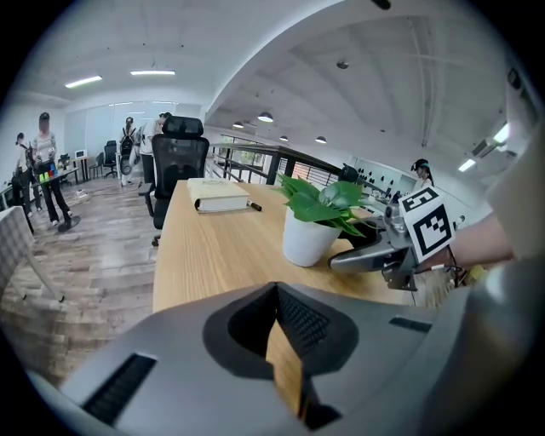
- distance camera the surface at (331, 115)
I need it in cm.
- 406.7 centimetres.
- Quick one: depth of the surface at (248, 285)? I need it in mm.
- 167 millimetres.
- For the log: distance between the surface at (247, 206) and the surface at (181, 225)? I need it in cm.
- 20.6 centimetres.
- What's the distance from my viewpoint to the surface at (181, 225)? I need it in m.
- 0.246 metres.
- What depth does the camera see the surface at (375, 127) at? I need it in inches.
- 140.1 inches.
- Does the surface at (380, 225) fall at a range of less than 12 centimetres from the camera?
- Nope.
